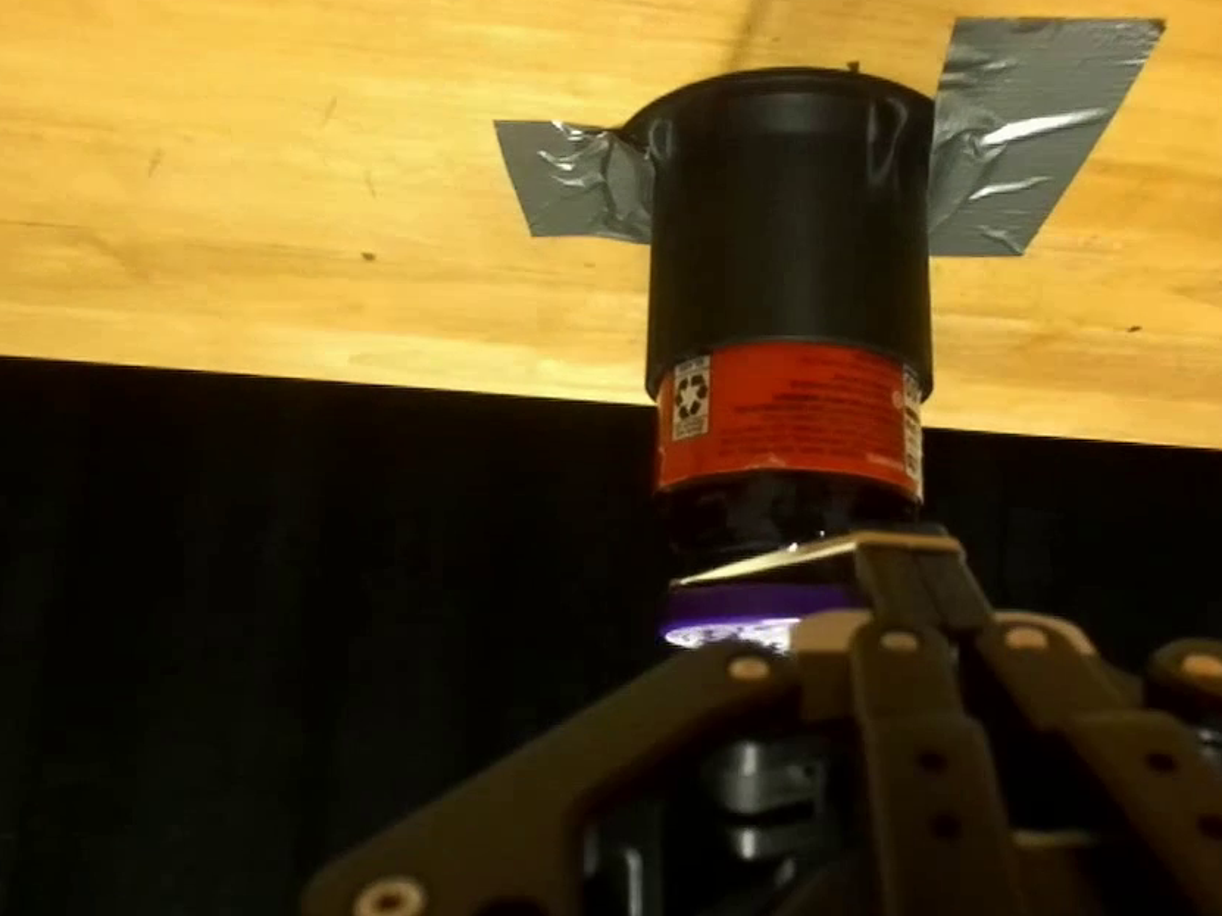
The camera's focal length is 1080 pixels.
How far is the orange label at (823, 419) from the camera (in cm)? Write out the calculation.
Physical span ≈ 6.8 cm
Edge pixels: (658, 413), (920, 423)
Span in the image = √((920 - 658)² + (423 - 413)²) = 262 px
Distance = focal length × physical span / span in the image = 1080 × 6.8 / 262 = 28.0 cm
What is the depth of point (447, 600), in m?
0.68
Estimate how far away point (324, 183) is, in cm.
33.4
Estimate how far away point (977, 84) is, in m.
0.27
